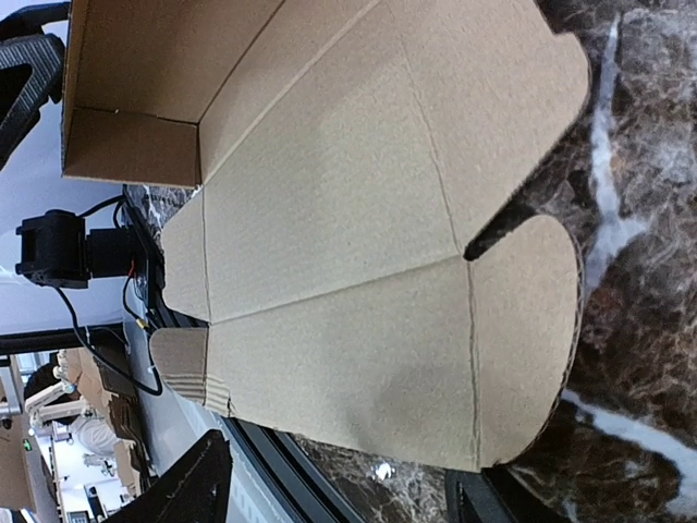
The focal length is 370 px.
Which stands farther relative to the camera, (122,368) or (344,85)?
(122,368)

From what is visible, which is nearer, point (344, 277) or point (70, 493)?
point (344, 277)

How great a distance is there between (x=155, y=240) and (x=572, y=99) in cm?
39.2

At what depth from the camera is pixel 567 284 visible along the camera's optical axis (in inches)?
2.63

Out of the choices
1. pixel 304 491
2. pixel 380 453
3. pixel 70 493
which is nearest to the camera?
pixel 380 453

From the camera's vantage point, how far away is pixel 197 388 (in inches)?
7.94

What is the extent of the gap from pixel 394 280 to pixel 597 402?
6.3cm

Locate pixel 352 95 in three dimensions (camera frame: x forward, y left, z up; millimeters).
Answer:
(115, -5, 55)

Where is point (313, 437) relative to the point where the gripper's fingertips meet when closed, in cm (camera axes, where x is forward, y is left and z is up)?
(3.9, 1.0, -1.5)

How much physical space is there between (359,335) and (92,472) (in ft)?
14.17

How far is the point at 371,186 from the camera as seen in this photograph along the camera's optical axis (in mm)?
110

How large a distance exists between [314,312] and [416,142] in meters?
0.07

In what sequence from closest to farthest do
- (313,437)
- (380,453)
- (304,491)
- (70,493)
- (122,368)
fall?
(380,453)
(313,437)
(304,491)
(122,368)
(70,493)

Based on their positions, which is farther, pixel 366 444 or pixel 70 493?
pixel 70 493

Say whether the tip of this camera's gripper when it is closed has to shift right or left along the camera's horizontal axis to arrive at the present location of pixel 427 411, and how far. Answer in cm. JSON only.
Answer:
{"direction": "right", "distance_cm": 2.3}

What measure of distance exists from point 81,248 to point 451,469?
439 millimetres

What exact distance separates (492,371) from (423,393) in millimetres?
22

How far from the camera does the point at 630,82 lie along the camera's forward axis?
2.15 inches

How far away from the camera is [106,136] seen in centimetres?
18.8

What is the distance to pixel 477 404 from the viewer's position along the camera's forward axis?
0.08 meters

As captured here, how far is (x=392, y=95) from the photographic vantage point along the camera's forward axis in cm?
10.2

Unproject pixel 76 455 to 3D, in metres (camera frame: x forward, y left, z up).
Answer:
(2.918, 2.777, -2.053)

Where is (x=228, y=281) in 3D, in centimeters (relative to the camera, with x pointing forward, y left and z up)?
(19.0, 5.8, -1.0)

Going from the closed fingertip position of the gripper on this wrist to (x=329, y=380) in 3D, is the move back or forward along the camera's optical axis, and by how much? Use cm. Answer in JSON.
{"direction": "forward", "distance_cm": 3.0}

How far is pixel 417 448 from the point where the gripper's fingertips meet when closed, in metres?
0.02

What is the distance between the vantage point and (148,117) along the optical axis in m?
0.21

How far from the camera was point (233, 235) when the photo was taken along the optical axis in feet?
0.61
